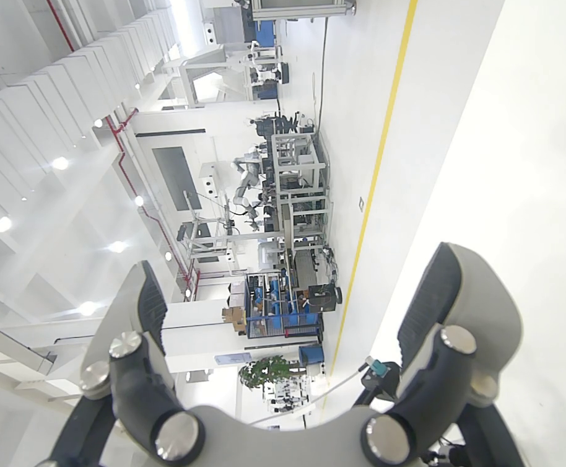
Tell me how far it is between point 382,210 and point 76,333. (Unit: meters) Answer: About 6.29 m apart.
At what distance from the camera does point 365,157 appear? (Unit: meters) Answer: Around 2.55 m.
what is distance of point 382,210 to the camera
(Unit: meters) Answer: I'd estimate 2.27 m.
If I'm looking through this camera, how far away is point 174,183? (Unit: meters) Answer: Around 7.54 m.
